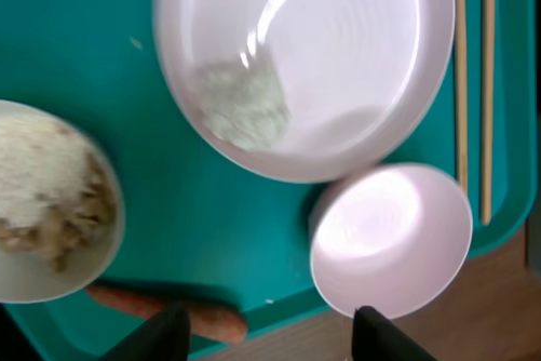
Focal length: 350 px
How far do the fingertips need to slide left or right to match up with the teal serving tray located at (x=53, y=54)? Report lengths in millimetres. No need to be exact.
Left 133 mm.
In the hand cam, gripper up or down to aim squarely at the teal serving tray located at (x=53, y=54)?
Up.
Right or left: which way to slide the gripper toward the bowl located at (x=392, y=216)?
Right.
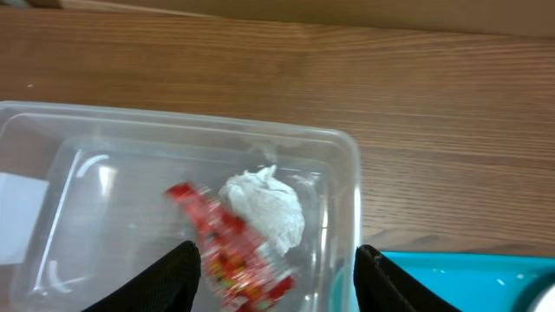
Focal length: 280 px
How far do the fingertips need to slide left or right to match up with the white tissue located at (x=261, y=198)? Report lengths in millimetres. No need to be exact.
Left 17 mm.
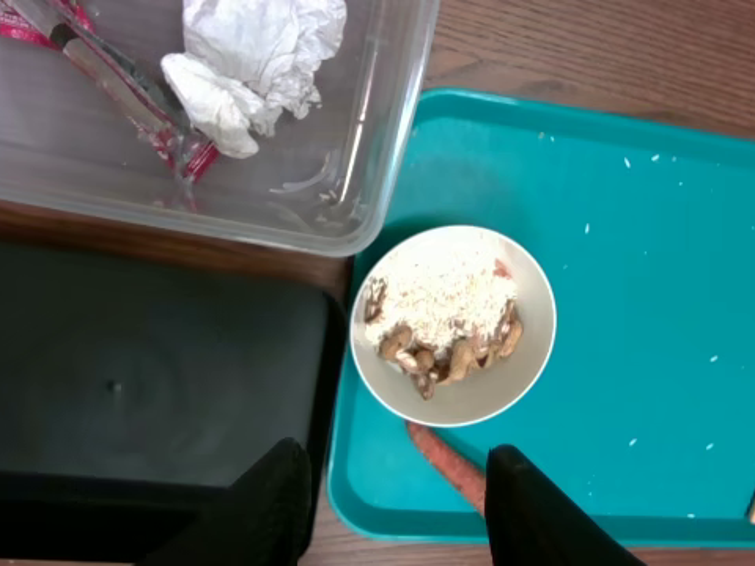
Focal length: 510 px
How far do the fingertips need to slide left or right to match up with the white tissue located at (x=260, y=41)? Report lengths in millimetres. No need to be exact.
Left 69 mm.
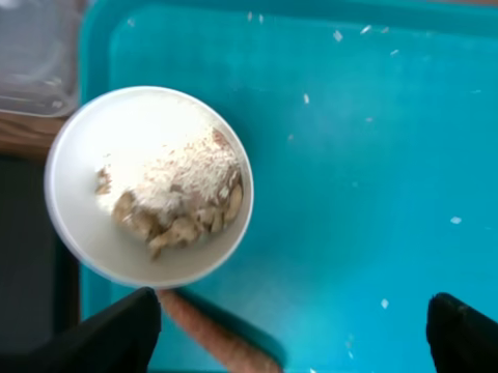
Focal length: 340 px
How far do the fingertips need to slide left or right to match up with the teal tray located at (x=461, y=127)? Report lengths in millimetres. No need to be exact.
Right 123 mm.
